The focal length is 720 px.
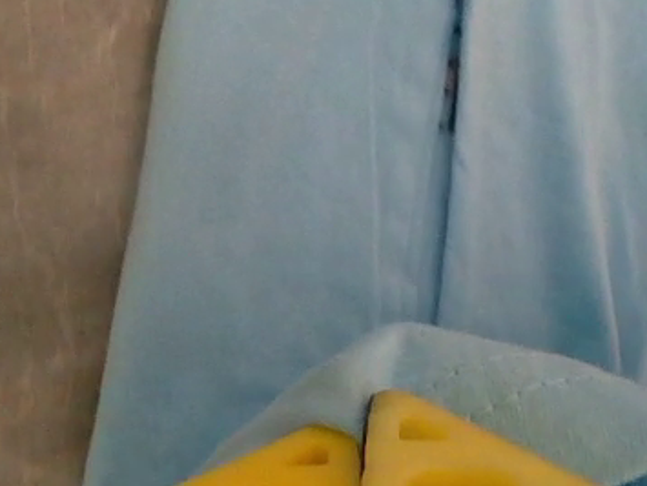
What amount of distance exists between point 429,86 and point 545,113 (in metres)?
0.048

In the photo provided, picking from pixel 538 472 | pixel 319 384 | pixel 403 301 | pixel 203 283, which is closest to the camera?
pixel 538 472

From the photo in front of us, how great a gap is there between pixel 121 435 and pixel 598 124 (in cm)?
18.9

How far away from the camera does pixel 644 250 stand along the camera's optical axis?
0.884 feet

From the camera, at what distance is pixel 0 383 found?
18.4 centimetres

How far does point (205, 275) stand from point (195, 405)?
0.035 meters

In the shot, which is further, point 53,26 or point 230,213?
point 230,213

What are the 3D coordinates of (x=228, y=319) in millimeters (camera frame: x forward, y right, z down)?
(204, -26, 21)

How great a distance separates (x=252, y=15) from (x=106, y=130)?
0.168 ft

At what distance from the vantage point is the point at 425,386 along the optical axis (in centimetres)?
11.3

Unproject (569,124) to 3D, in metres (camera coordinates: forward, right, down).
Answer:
(0.244, 0.086, -0.041)

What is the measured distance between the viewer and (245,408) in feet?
0.674

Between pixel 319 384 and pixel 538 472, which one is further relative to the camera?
pixel 319 384

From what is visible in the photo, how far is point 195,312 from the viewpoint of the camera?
0.200 meters

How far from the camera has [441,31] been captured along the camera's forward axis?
0.727 ft

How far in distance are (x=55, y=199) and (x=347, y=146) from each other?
3.27 inches

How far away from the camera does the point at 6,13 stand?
173 millimetres

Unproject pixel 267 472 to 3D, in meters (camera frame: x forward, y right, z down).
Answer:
(0.076, -0.006, 0.023)

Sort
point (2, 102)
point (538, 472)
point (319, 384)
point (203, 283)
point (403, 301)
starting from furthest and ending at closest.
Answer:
point (403, 301)
point (203, 283)
point (2, 102)
point (319, 384)
point (538, 472)

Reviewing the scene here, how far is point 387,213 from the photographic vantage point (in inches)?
8.79

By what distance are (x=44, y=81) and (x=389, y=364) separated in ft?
0.396

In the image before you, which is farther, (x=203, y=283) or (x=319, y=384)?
(x=203, y=283)

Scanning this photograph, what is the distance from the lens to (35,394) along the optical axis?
18.8 centimetres
